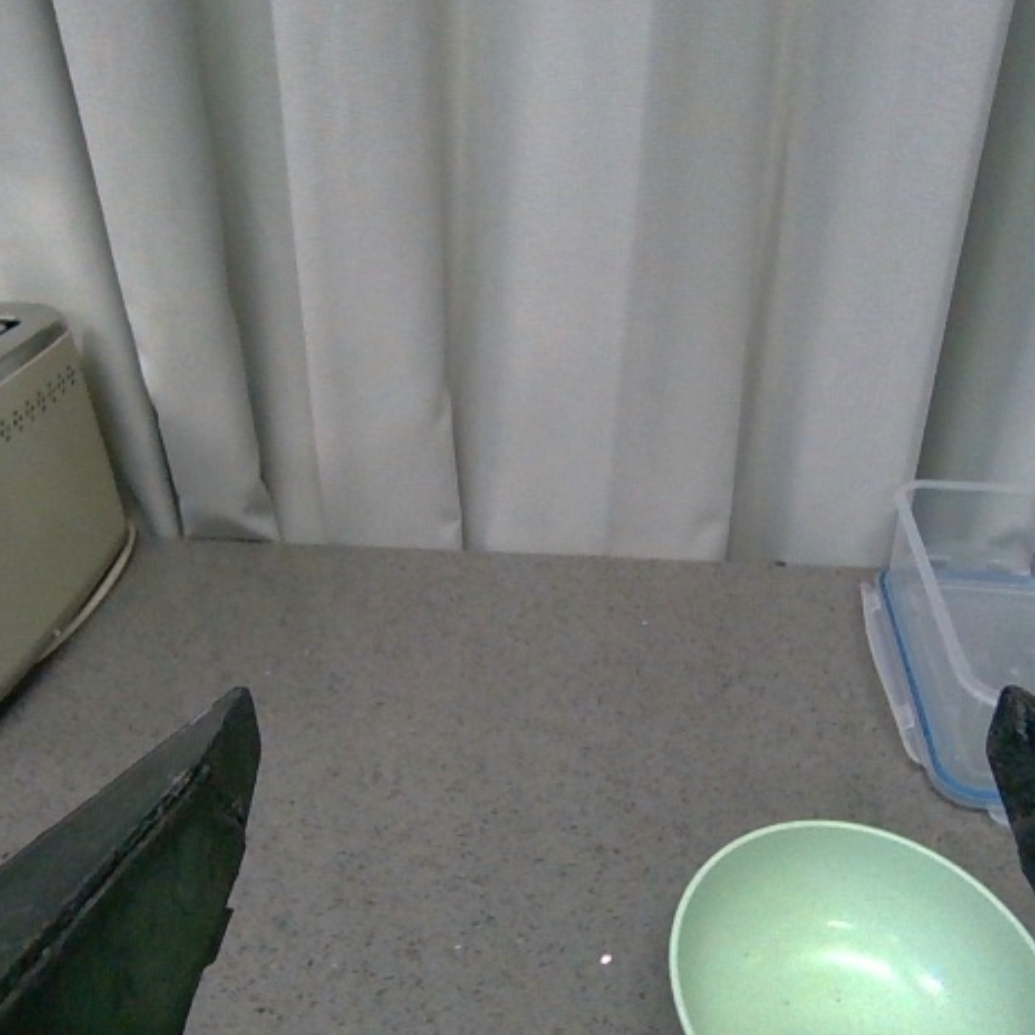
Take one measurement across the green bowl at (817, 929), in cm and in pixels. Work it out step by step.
Real size ≈ 13.0 cm
Opposite edges: (672, 927), (1022, 927)
Size in pixels = 1022 - 672 = 350 px
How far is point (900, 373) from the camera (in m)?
0.560
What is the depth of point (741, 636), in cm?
56.0
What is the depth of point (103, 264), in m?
0.563
